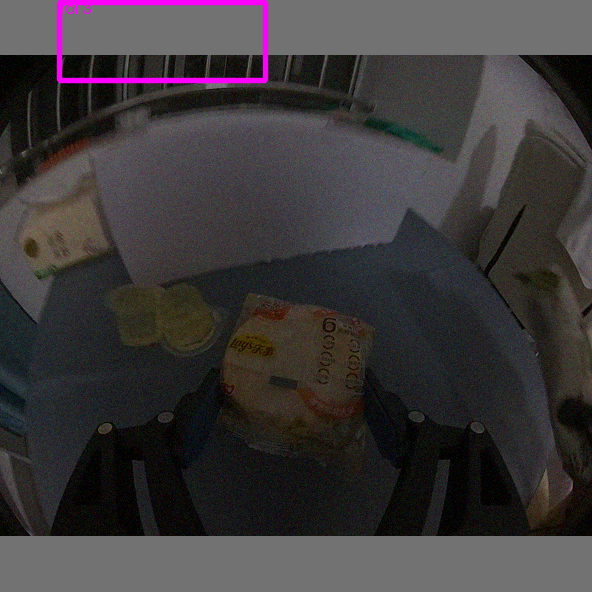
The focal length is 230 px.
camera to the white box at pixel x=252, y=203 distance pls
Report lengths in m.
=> 0.149 metres
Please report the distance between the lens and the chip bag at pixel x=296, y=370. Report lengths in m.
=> 0.104 metres
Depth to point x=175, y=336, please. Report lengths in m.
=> 0.134 metres
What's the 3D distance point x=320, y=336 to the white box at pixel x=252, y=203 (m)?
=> 0.105 metres
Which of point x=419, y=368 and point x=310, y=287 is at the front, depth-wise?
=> point x=419, y=368
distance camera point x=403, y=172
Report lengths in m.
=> 0.170 metres
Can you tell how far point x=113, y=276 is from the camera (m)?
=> 0.167 metres
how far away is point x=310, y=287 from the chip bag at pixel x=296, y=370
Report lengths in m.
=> 0.097 metres
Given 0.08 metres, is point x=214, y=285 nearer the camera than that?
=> no
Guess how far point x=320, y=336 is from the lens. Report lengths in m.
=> 0.118 metres
